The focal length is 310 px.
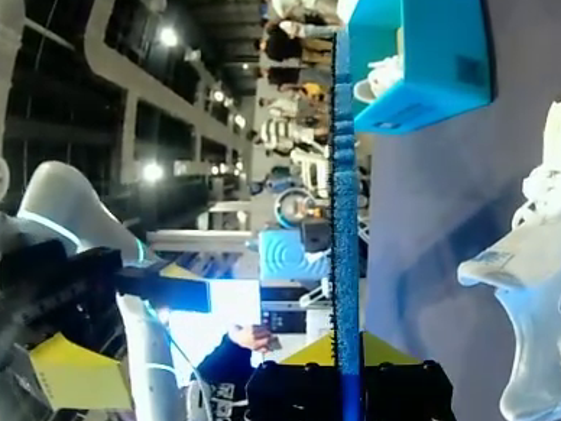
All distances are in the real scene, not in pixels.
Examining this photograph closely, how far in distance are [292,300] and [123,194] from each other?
4397 mm

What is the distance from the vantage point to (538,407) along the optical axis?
0.414 ft

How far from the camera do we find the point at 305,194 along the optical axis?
3.384 meters

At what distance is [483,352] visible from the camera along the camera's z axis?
0.330 m

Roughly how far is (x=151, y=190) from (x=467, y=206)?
735.7 centimetres

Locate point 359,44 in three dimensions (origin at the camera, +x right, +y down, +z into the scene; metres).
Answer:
(0.176, -0.420, 0.664)

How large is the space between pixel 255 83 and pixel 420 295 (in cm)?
797.6

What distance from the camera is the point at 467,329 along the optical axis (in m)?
0.378

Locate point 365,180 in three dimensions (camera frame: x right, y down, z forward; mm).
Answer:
(952, -350, 3351)

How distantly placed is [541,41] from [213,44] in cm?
887.3

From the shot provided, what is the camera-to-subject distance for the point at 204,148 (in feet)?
24.889

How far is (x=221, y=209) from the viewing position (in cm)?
697.5

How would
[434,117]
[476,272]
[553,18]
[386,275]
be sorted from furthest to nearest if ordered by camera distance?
[386,275] → [434,117] → [553,18] → [476,272]

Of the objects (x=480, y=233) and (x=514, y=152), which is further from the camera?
(x=480, y=233)

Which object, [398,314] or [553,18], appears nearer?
[553,18]

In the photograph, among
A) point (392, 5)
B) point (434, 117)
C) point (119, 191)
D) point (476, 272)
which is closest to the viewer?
point (476, 272)

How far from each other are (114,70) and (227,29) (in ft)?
11.143

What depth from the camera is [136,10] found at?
5354 mm

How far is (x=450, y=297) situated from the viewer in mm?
438

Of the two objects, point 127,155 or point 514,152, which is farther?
point 127,155

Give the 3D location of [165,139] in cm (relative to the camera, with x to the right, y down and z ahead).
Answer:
(-293.1, -173.3, 710.7)

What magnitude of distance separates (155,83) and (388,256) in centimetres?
739.3

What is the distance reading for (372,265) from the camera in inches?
35.56
